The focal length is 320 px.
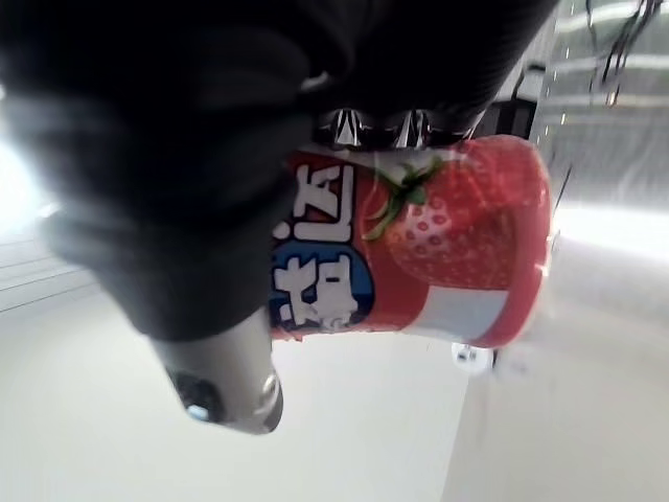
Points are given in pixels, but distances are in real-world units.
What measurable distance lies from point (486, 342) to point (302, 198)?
67 mm

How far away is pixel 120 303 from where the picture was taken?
0.066m

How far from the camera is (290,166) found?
0.083 metres

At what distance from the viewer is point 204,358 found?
0.071 metres

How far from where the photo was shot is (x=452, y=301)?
8.8 centimetres

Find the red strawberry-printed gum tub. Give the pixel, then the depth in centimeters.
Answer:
(460,240), 8.4 centimeters

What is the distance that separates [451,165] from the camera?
84 millimetres

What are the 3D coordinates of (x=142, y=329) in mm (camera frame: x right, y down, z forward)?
(-39, 14, 68)

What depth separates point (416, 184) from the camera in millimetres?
84

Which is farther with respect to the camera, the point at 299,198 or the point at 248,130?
the point at 299,198

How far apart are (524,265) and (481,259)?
1.0 centimetres

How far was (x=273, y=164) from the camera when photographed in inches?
2.29

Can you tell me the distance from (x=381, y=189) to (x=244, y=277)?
4.4 centimetres

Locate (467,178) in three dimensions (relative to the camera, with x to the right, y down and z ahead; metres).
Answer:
(0.037, -0.022, 0.084)

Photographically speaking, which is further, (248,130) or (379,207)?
(379,207)

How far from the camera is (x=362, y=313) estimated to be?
8.9 centimetres

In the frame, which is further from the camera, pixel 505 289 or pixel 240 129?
pixel 505 289

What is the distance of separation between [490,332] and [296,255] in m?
0.059
